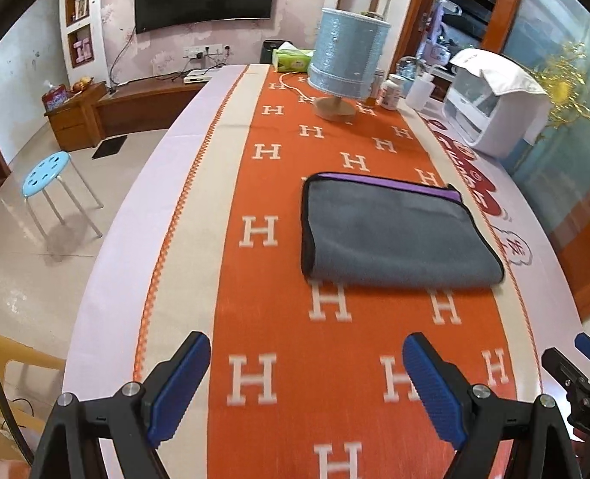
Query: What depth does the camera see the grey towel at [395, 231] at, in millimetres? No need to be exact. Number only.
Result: 329
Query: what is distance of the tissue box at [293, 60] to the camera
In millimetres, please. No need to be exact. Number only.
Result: 699
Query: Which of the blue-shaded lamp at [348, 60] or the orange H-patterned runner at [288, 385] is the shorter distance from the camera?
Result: orange H-patterned runner
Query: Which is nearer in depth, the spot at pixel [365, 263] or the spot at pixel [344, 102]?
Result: spot at pixel [365, 263]
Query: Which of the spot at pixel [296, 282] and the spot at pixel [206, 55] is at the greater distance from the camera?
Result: spot at pixel [206, 55]
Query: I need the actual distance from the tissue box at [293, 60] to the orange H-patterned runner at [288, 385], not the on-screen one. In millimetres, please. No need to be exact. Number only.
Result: 857
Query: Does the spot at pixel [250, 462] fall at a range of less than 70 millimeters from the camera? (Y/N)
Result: N
